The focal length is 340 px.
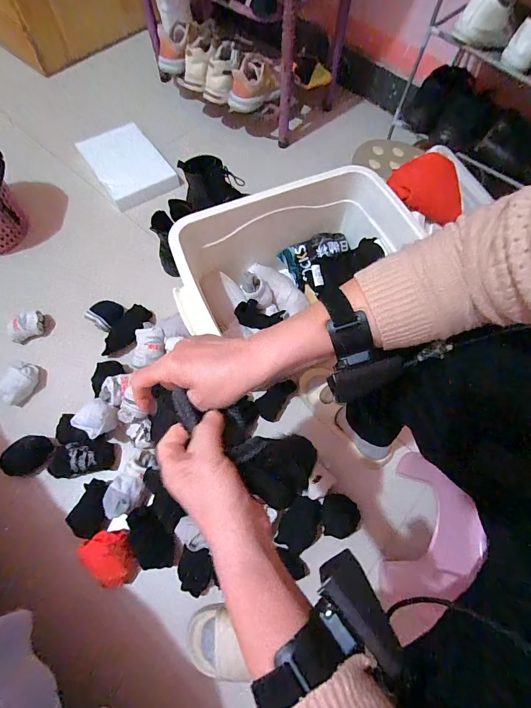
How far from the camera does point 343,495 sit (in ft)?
2.334

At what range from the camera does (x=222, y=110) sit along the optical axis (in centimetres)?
112.2

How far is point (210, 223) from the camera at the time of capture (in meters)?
0.694

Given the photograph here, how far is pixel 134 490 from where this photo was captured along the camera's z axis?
2.221ft

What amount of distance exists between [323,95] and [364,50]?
6.51 inches

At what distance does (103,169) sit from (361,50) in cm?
89.6

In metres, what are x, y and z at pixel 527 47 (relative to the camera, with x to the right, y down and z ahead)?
(0.544, -0.635, 0.707)

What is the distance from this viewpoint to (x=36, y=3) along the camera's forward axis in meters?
1.197

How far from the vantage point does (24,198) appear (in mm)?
1056

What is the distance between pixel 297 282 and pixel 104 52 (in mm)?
1350

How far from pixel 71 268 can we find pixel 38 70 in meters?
1.021

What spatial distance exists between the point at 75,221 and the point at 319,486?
1.000 metres

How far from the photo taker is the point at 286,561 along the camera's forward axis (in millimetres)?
668

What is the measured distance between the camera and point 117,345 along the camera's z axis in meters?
0.834

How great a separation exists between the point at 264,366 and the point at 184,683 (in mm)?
629

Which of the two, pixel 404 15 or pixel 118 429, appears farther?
pixel 404 15

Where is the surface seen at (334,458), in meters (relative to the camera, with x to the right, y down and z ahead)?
(0.149, 0.228, 0.743)

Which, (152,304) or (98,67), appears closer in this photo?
(152,304)

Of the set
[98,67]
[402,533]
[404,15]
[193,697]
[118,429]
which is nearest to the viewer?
[193,697]

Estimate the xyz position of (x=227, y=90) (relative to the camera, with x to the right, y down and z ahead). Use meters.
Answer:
(-0.115, -0.809, 1.055)

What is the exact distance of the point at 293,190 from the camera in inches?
28.07

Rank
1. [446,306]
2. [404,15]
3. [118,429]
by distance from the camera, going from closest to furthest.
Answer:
[446,306]
[118,429]
[404,15]

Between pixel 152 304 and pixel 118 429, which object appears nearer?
pixel 118 429
